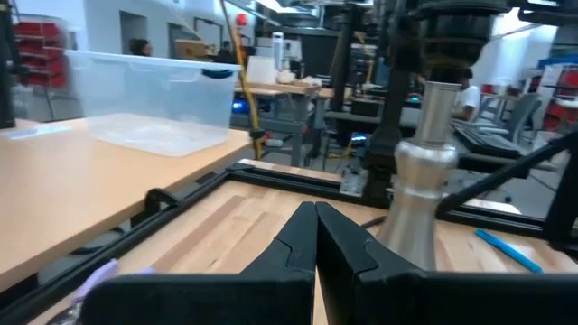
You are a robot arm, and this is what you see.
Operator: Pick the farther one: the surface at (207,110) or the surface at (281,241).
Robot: surface at (207,110)
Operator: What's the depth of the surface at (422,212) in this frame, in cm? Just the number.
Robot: 21.5
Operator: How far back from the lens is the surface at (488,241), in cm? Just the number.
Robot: 61.9
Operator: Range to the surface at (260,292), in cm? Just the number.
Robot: 3.5
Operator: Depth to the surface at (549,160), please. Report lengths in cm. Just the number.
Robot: 62.1
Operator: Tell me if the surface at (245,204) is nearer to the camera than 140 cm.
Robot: Yes.
